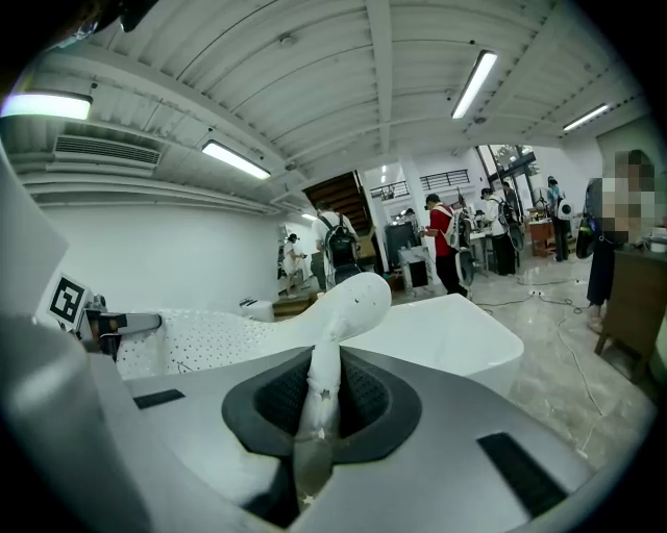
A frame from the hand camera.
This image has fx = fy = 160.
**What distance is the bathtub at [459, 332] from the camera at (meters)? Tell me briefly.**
Maybe 0.62m.

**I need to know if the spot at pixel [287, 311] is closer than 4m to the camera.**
yes

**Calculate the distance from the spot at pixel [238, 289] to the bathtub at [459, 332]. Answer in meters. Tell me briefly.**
I get 3.30m.

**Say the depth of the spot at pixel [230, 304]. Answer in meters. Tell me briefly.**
The spot at pixel [230, 304] sits about 2.59m away.

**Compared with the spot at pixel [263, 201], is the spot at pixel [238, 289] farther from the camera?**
no

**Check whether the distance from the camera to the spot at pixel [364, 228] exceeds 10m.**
no

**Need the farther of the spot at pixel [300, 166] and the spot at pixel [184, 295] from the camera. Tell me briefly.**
Farther: the spot at pixel [300, 166]

